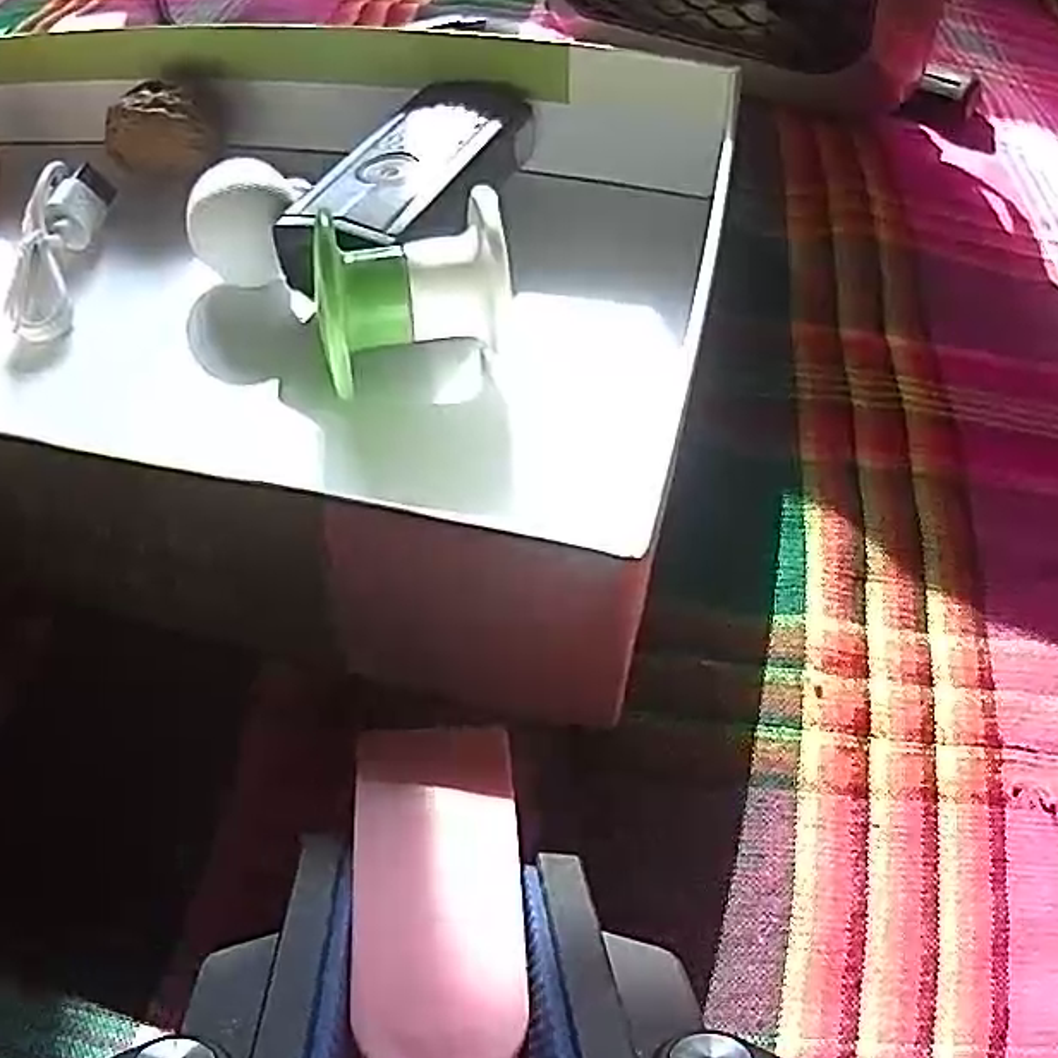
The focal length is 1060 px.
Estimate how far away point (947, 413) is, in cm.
17.8
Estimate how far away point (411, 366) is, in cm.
19.0
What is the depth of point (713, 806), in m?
0.134
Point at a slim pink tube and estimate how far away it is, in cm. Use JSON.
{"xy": [437, 942], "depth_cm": 9.9}
